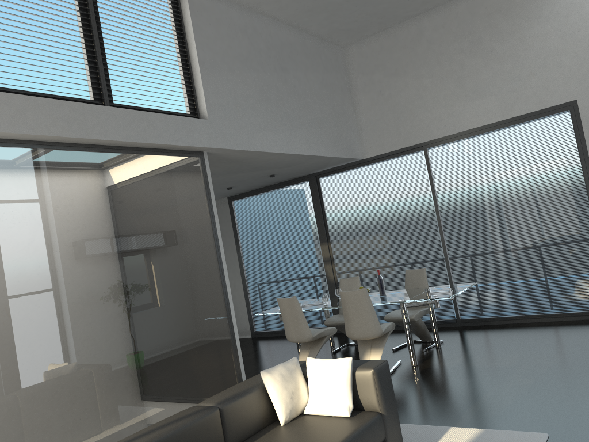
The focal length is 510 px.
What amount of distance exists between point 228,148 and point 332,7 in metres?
2.57

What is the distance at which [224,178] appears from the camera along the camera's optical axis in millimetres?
7466

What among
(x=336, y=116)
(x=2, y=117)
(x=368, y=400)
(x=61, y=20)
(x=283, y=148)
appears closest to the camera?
(x=368, y=400)

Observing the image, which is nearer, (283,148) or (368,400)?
(368,400)

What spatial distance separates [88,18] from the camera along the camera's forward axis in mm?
4499

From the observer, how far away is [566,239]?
643 cm

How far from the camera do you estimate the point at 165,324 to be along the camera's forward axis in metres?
4.64

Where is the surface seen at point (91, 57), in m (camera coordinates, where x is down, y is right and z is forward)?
(-1.44, -1.79, 4.50)

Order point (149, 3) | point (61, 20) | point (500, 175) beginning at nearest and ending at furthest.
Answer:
1. point (61, 20)
2. point (149, 3)
3. point (500, 175)

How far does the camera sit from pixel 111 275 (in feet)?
14.1

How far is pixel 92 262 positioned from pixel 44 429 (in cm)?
127

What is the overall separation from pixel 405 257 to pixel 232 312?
338cm

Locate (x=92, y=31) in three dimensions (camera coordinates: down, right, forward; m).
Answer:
(-1.67, -1.79, 4.52)

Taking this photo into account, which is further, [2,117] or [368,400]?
[2,117]

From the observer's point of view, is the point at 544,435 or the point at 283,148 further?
the point at 283,148

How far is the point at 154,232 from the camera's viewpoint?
4.72 m

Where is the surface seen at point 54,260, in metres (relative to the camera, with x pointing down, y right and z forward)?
(0.31, -1.85, 3.92)

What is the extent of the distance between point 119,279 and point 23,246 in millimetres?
836

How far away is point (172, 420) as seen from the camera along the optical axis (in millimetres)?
2945

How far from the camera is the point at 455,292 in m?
5.54

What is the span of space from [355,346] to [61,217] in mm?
4540

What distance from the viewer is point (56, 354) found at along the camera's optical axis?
3.81 metres

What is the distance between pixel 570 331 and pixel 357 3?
15.8 ft
